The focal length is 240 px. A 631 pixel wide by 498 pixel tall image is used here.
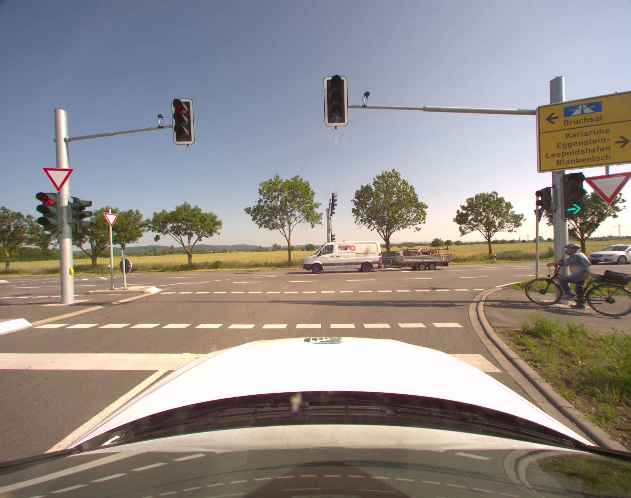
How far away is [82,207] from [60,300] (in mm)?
3324

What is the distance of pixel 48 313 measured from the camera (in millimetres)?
6113

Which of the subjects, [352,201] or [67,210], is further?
[352,201]

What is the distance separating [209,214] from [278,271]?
20970 mm

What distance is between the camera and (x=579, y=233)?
3497 cm

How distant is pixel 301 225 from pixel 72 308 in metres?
26.4

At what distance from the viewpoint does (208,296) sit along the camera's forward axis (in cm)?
827

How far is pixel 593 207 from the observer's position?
31.2 metres

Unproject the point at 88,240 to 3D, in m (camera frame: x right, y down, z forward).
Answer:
(-34.31, -1.04, 34.99)

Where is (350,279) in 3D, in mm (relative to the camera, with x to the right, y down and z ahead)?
(1627, 1681, 12595)

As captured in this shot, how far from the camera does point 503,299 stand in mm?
6835

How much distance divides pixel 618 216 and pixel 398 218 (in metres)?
28.0

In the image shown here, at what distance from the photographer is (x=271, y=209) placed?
34.0 meters

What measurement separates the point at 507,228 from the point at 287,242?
2945 centimetres

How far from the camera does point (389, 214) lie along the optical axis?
31210 mm

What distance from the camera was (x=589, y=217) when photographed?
107 feet

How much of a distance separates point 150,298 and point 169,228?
31196 mm

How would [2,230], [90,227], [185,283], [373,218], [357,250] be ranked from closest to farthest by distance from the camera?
[90,227] → [185,283] → [357,250] → [373,218] → [2,230]

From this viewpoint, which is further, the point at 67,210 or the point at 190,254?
the point at 190,254

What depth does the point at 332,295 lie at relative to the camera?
8.02 meters

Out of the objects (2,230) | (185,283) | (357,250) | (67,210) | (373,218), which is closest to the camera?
(67,210)

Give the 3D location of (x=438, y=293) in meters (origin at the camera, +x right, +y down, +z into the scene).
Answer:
(4.03, 1.54, 8.02)

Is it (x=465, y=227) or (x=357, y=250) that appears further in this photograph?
(x=465, y=227)
